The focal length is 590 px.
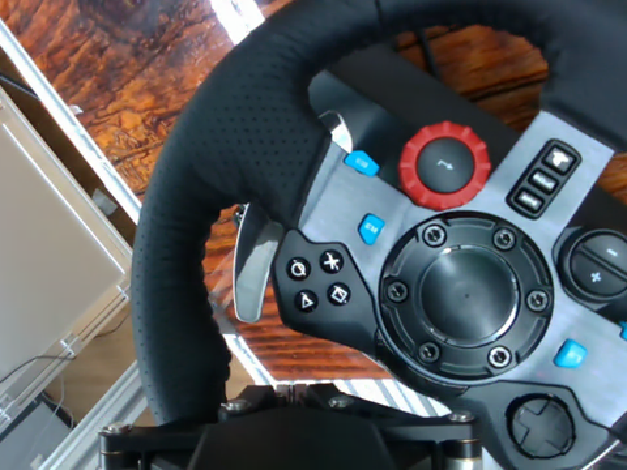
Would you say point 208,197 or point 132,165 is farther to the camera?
point 132,165

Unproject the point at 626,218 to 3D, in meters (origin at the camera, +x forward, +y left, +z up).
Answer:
(0.326, -0.169, 0.009)

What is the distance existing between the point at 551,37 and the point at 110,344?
264.1 centimetres

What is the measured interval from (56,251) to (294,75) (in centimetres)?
187.3

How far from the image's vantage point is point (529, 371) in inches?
9.79

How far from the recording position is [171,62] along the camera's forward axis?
0.460 m

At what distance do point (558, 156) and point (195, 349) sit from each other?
167 mm

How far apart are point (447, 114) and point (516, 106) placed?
66 millimetres

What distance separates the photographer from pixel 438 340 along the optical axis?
0.248 metres

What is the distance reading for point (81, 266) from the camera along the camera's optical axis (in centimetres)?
196.0

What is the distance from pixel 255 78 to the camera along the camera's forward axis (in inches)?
9.15

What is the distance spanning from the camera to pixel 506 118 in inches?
14.49

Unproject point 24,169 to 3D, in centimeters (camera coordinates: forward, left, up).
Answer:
(188.5, 93.3, 21.3)

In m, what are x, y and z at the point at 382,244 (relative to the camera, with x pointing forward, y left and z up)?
(0.251, -0.029, -0.004)

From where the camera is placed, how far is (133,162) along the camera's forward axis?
1.827 feet

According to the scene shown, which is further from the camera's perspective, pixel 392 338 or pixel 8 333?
pixel 8 333

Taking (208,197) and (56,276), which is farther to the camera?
(56,276)

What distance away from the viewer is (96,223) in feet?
6.674

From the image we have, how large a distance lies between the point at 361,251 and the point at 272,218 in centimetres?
4.0

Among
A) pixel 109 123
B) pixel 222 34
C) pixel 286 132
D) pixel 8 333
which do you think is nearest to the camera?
pixel 286 132

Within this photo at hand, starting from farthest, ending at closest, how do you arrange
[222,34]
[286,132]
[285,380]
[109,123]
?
[285,380] → [109,123] → [222,34] → [286,132]

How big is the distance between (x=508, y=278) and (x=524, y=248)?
0.045 feet

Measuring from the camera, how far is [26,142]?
190.8cm
